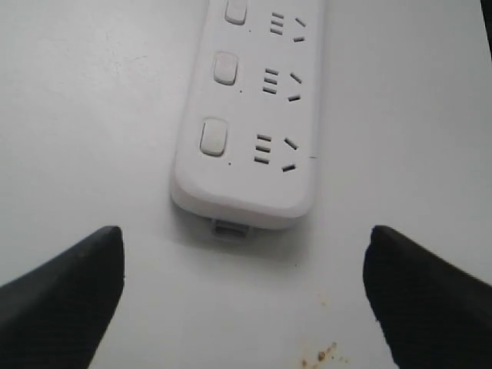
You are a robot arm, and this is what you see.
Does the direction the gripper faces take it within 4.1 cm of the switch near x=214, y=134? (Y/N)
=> Y
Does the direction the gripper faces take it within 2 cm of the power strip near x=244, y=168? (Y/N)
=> Y
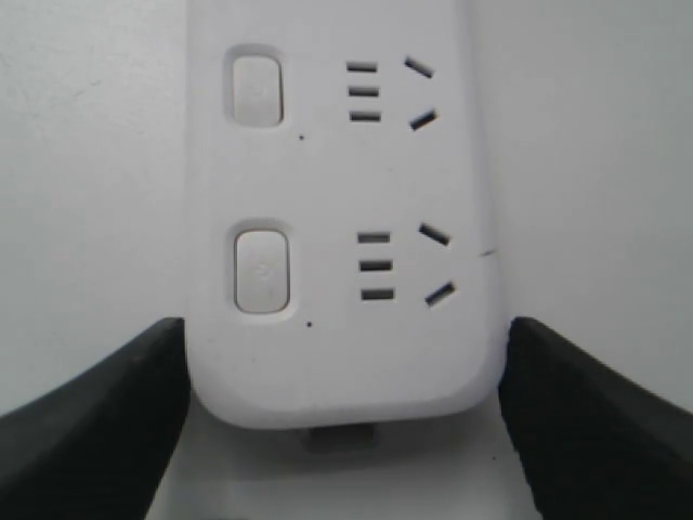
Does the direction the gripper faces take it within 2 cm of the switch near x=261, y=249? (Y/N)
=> N
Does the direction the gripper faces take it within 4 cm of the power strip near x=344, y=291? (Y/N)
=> Y
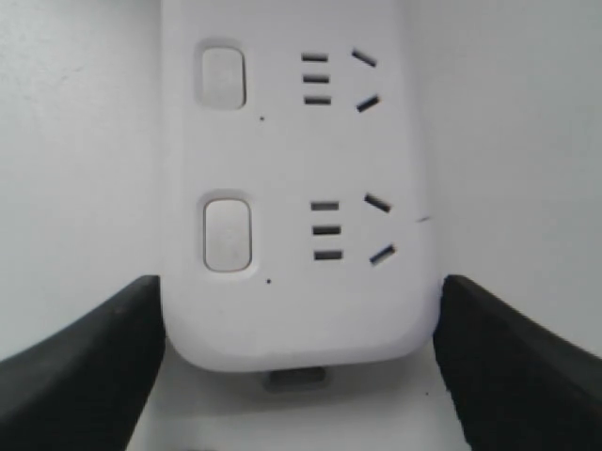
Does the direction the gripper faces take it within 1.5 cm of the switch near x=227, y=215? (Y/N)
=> N
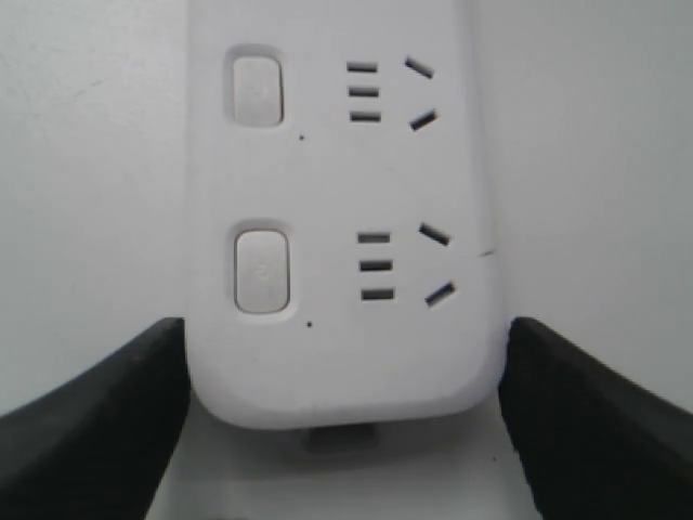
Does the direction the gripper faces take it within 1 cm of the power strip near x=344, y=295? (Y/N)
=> N
